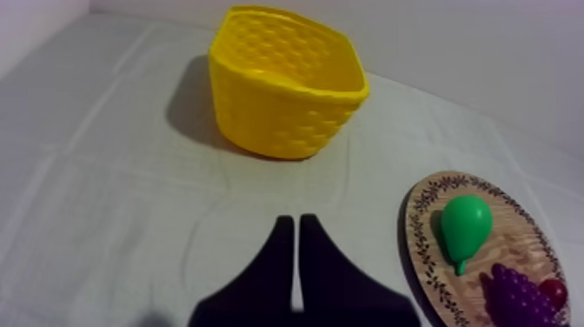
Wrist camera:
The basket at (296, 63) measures one hundred seventy-one millimetres across.
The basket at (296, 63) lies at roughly five hundred forty-five millimetres from the camera.
